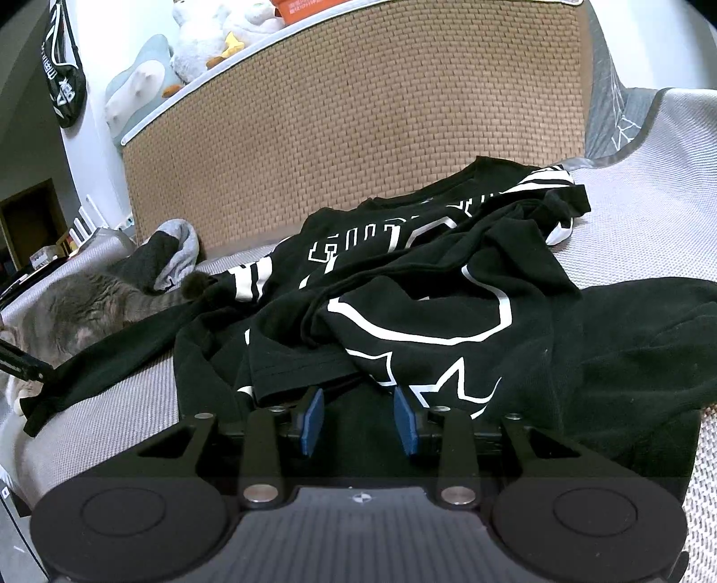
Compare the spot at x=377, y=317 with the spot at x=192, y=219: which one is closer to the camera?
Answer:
The spot at x=377, y=317 is closer.
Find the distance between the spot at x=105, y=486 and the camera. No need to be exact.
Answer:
Maybe 5 cm.
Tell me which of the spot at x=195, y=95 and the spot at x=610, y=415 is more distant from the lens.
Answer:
The spot at x=195, y=95 lies farther out.
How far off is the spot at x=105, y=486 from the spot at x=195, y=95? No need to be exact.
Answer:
About 81 cm, straight-line.
